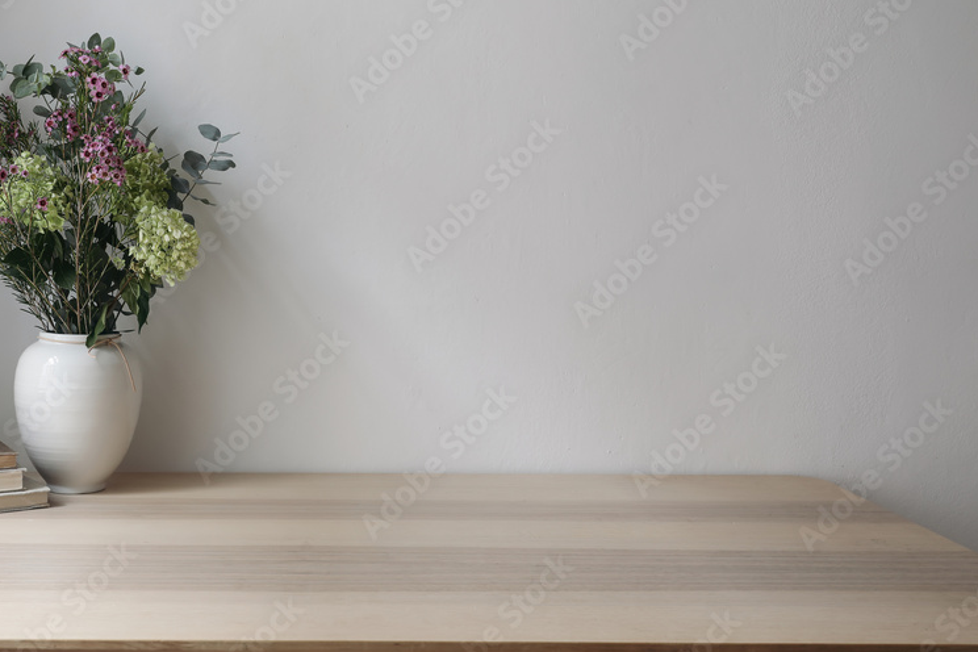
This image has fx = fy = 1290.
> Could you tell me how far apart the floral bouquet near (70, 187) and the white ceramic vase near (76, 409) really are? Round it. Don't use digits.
Twenty-seven centimetres
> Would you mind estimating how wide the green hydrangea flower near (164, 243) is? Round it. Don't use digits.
Eight centimetres
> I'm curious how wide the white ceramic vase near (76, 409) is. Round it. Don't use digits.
Fifteen centimetres
